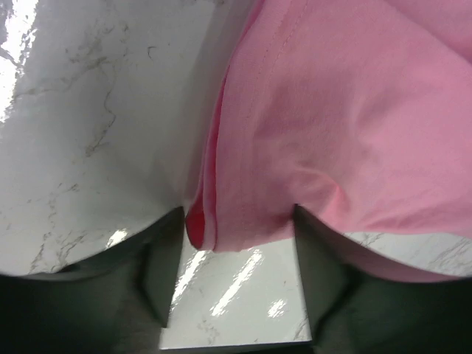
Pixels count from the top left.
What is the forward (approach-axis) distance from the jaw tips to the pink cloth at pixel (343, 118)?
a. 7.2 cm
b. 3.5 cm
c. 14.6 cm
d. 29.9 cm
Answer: b.
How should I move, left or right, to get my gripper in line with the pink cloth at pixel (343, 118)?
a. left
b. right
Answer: b.
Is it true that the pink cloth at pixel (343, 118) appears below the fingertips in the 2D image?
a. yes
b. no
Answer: b.
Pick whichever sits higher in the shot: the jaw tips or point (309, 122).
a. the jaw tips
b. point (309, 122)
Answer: b.
